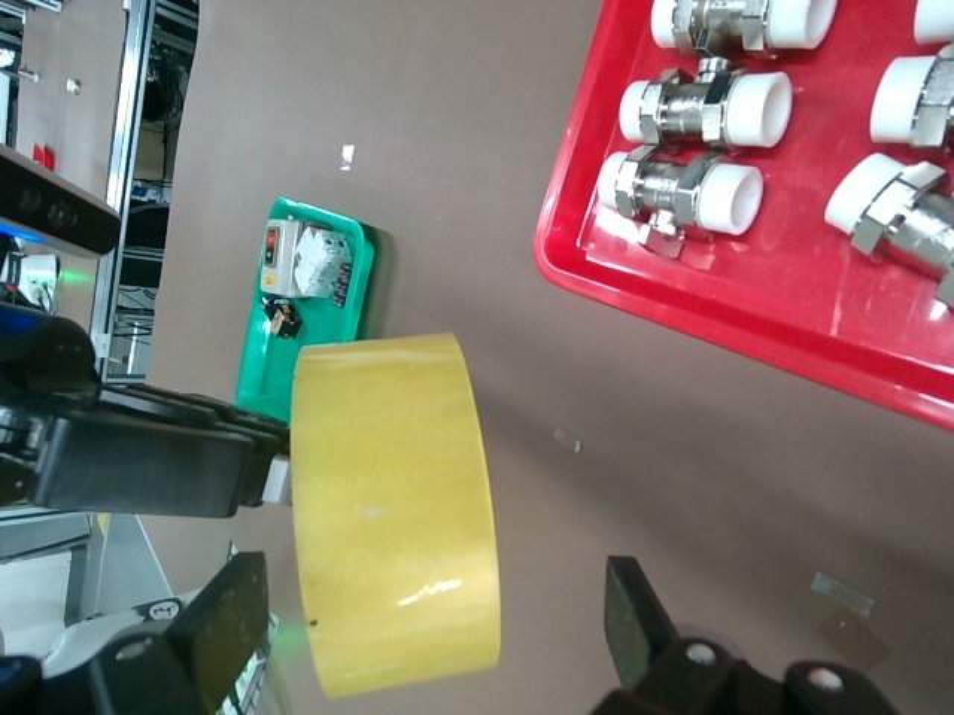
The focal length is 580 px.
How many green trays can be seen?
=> One
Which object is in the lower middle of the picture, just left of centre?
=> A roll of yellow tape
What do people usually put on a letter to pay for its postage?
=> A stamp
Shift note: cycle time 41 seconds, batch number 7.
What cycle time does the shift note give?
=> The cycle time given is 41 seconds.
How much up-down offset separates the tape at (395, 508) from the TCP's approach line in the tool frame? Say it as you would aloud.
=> up fourteen millimetres
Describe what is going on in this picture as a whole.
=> A robot workspace is seen from above, with a black gripper holding a large yellow roll of tape over a brown surface. A red tray of metal fittings with white ends is at the upper right, and a small green tray holding electrical-looking parts is at the upper left. Metal framing and other equipment show along the left edge.
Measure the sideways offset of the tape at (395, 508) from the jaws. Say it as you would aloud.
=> left fifteen millimetres
